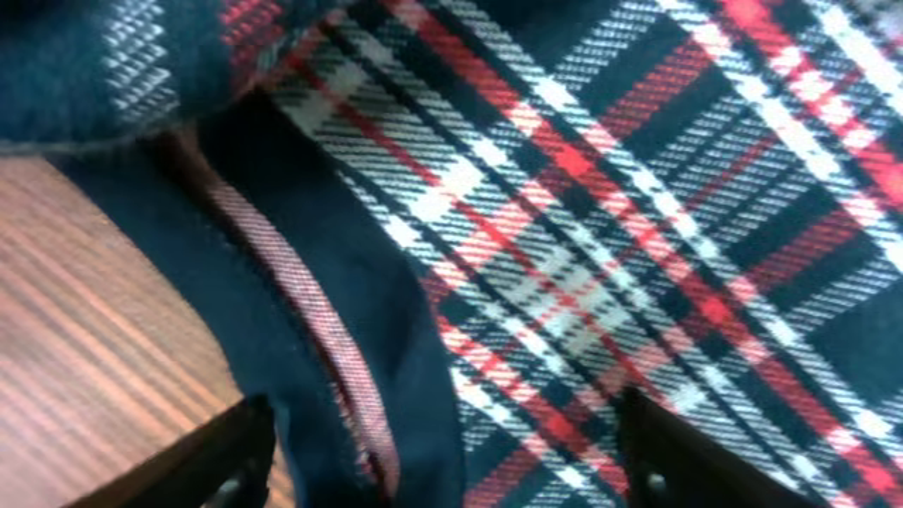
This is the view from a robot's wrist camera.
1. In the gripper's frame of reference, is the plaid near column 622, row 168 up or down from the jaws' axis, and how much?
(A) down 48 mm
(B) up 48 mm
(B)
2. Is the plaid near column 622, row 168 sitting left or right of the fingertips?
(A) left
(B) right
(B)
